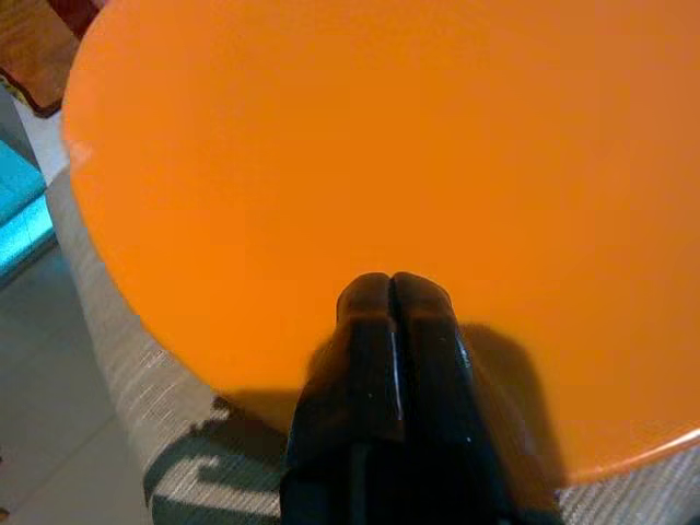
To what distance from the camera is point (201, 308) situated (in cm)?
12.3

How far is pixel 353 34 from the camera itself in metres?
0.15

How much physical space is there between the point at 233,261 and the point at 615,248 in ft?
0.33

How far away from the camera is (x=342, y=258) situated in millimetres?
119

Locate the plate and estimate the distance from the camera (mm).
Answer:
(382, 142), 133 mm

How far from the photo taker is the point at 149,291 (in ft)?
0.42

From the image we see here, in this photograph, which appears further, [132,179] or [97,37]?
[97,37]

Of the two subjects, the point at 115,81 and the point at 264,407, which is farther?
the point at 115,81

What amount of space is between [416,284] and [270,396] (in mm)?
49

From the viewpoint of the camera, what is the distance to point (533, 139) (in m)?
0.12

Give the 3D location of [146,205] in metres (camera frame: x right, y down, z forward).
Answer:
(-0.067, -0.018, 0.142)

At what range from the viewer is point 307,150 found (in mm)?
138

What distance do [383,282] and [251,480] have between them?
70mm

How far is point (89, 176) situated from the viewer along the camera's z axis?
0.493 feet

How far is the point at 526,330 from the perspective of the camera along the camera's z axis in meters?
0.10

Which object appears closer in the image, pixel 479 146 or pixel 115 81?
pixel 479 146

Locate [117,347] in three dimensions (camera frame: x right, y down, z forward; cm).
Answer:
(-8.2, 3.0, 15.1)
